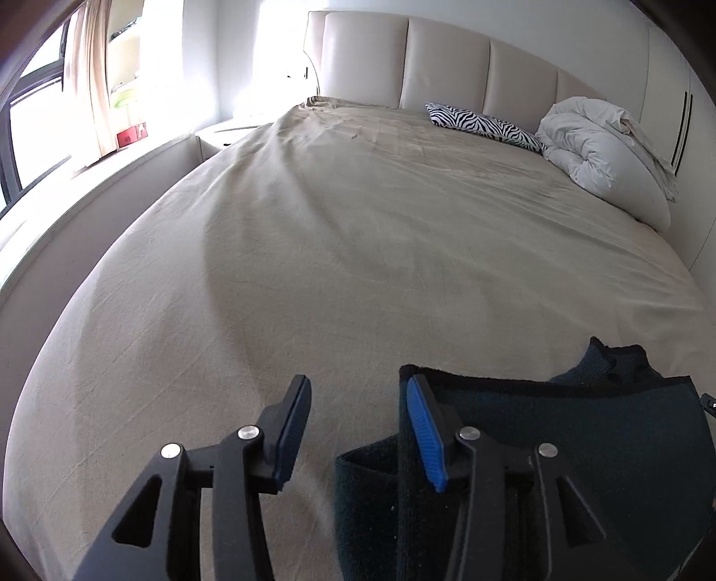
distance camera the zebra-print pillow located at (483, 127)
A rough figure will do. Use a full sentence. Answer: The camera is separated from the zebra-print pillow located at (483, 127) by 951 mm.
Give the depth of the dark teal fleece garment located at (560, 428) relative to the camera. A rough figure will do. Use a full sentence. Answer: The dark teal fleece garment located at (560, 428) appears at a camera distance of 136 mm.
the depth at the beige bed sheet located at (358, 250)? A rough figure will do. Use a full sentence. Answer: The beige bed sheet located at (358, 250) sits 256 mm from the camera.
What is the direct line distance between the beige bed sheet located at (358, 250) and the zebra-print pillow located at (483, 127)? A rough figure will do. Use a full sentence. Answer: A string stretched from the beige bed sheet located at (358, 250) to the zebra-print pillow located at (483, 127) would measure 1190 mm.
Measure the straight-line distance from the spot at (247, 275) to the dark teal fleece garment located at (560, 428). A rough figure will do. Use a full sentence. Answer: Between the spot at (247, 275) and the dark teal fleece garment located at (560, 428), the distance is 270 mm.
